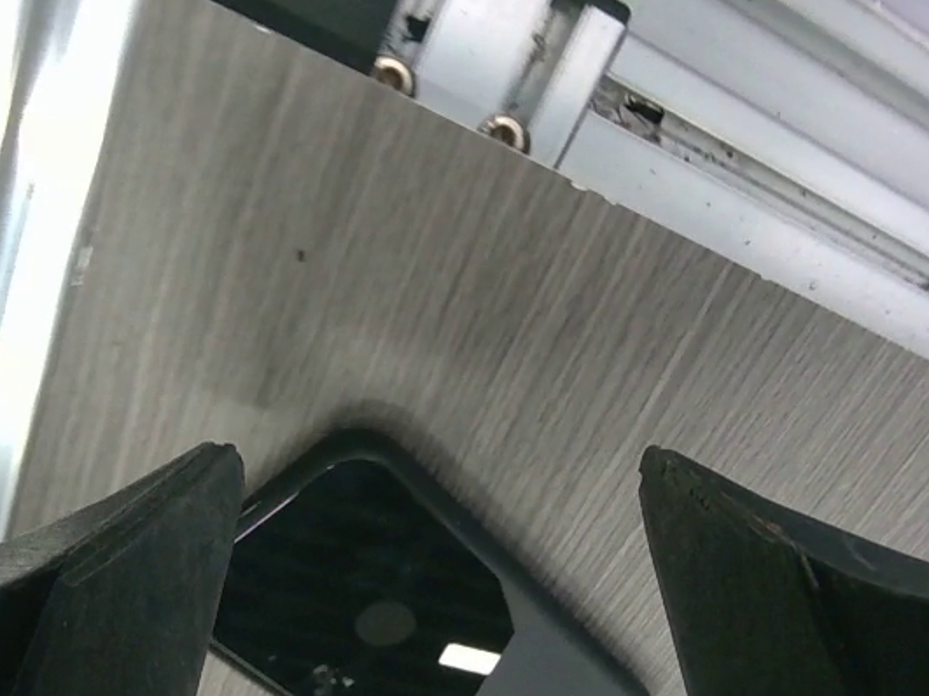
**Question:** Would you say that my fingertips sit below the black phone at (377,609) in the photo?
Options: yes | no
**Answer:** no

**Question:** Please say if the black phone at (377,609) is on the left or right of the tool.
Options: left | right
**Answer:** left

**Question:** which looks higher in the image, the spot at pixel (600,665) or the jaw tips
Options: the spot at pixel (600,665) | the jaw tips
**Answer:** the jaw tips

